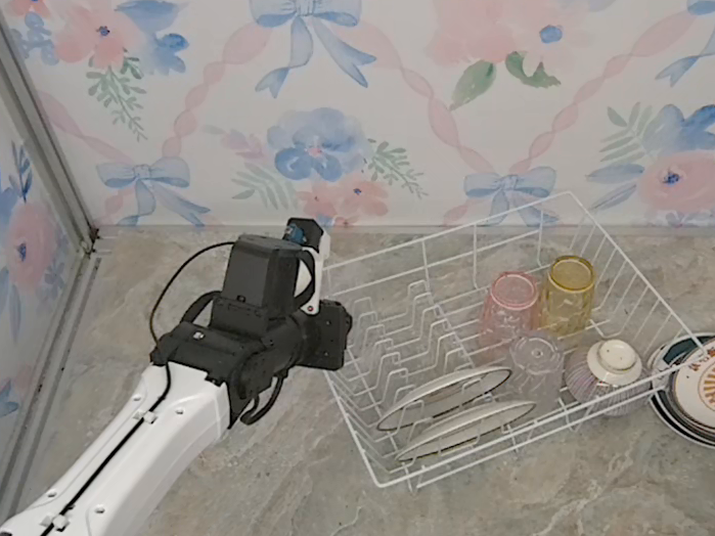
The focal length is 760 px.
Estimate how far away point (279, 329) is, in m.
0.690
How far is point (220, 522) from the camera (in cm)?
92.5
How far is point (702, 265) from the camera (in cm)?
118.8
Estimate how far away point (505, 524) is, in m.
0.922
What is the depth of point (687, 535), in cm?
91.6
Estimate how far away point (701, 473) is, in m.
0.971
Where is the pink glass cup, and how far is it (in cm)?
(512, 308), 98.8 cm
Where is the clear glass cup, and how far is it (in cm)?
(529, 372), 93.2 cm
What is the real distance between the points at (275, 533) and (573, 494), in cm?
36.8
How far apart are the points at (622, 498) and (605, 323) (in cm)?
25.9
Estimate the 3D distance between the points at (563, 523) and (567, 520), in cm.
0.8
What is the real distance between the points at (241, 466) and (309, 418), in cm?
10.6
